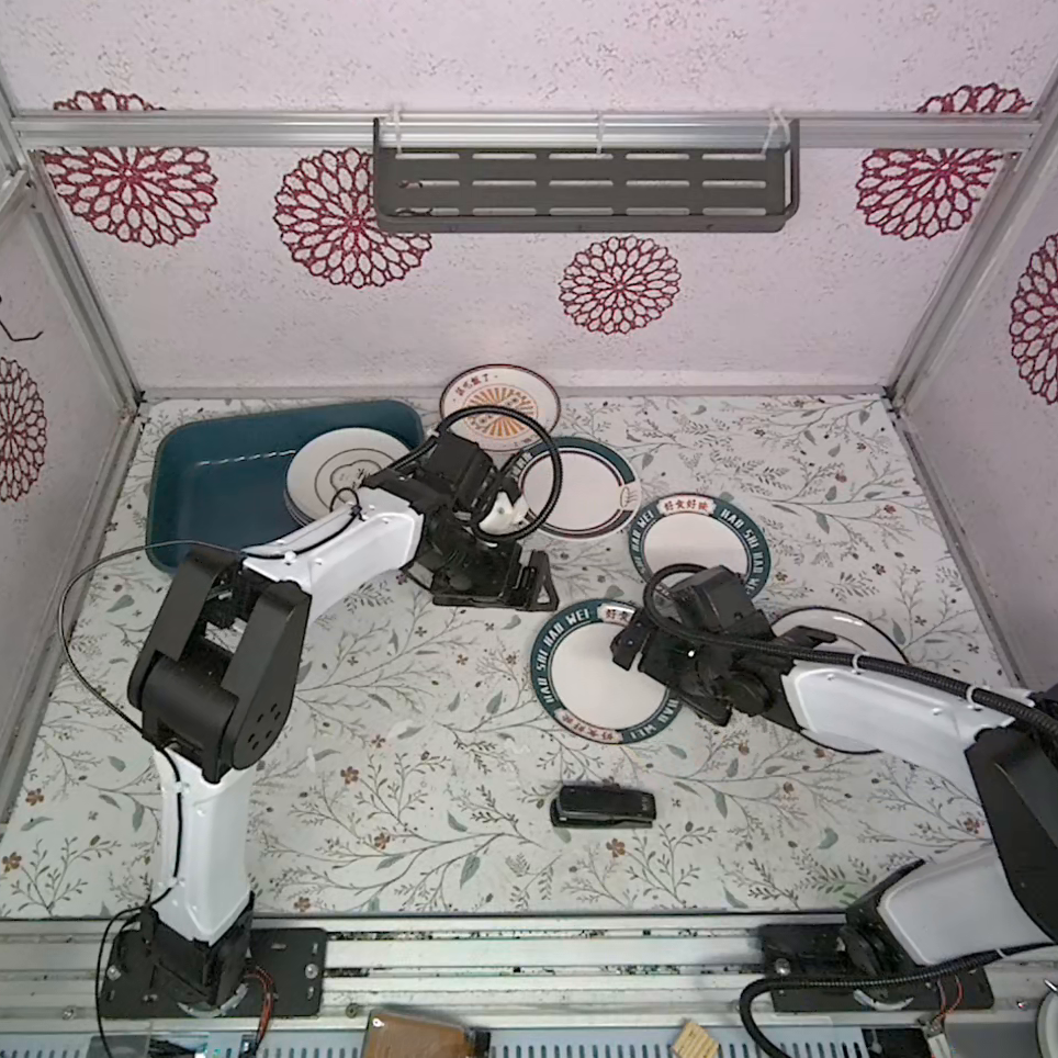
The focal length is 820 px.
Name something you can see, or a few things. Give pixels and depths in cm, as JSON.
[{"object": "black small device", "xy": [574, 805], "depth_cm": 81.8}]
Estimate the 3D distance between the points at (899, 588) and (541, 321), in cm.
59.9
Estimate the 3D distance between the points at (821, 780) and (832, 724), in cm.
30.8
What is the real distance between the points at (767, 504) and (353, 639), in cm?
58.2
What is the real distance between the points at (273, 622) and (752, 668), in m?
0.392
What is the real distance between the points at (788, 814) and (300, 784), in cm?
51.5
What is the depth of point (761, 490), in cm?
113.5
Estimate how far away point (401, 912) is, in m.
0.794
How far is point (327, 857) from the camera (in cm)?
82.3
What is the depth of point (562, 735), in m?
0.900
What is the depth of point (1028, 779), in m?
0.453
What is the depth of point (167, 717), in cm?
53.6
